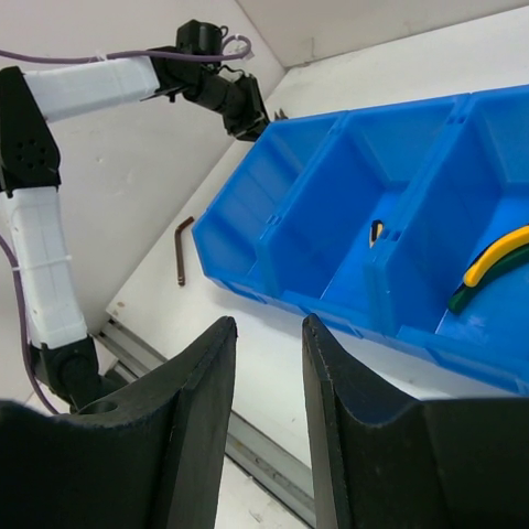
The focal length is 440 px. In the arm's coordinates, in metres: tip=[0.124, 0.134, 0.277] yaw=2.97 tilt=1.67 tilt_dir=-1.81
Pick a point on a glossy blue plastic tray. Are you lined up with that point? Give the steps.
Glossy blue plastic tray: at (455, 171)
Where the gripper would land if it went straight down: (491, 521)
Gap right in the image ≈ 0.082 m (as if seen from straight overhead; perspective puts the point's pixel left of the landing spot)
Gap up in the image ≈ 0.247 m
Image right, in the arm's axes = (cos(yaw), sin(yaw)) = (cos(2.97), sin(2.97)) = (-0.985, 0.171)
Image up, in the arm's axes = (-sin(yaw), cos(yaw)) = (-0.171, -0.985)
Move = gap right * image right + gap up * image up = 0.082 * (-0.985, 0.171) + 0.247 * (-0.171, -0.985) = (-0.123, -0.229) m
Goal = tip + move = (0.124, 0.134) + (-0.123, -0.229) = (0.001, -0.095) m
Distance to move = sqrt((-0.123)^2 + (-0.229)^2) = 0.260 m
Lined up (within 0.02 m)? 0.260 >= 0.02, so no
